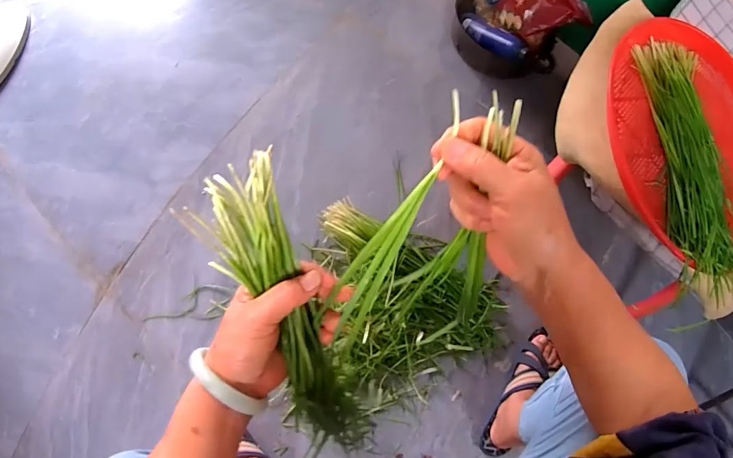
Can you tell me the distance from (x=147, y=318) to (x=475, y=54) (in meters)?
0.86

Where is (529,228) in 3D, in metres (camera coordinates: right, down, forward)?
(0.106, -0.001, 0.261)

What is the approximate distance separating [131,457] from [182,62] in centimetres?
82.0

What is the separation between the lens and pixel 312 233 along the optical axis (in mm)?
790

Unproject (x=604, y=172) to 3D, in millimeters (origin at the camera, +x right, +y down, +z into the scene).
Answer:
(296, -71, 462)

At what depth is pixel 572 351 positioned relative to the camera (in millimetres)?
290

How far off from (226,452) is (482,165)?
0.29 meters

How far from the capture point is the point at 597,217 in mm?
812

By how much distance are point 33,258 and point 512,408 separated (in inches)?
40.04

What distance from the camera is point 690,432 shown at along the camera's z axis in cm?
22.5

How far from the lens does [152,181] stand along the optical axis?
769 mm

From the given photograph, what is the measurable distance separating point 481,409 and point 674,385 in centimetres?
53.7

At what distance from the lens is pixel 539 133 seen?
32.59 inches

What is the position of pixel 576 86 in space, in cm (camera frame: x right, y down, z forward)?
(29.5, -19.9, 51.5)

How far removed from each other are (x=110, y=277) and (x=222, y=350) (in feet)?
1.92

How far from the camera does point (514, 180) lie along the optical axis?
10.14 inches

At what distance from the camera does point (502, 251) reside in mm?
294

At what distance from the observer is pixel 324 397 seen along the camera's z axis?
35.0 centimetres
